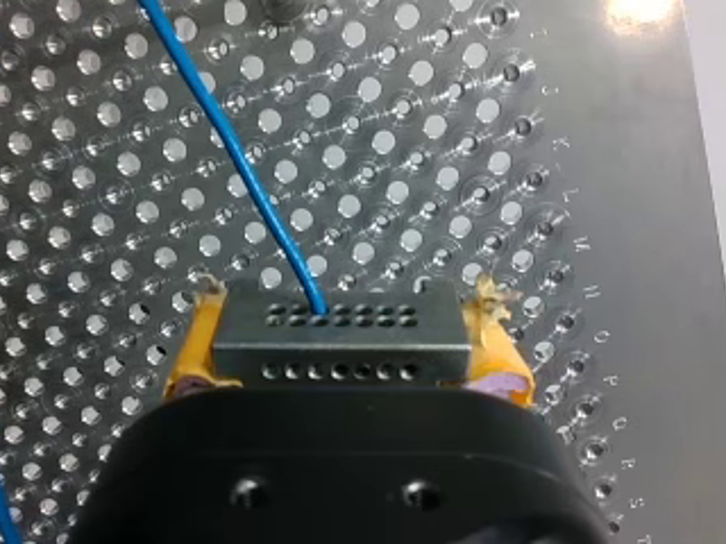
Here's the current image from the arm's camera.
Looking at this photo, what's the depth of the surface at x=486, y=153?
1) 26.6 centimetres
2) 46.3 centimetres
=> 1
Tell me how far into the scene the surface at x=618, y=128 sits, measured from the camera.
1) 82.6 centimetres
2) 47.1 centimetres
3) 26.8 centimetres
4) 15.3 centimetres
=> 3
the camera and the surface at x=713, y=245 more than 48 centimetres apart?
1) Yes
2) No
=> 2
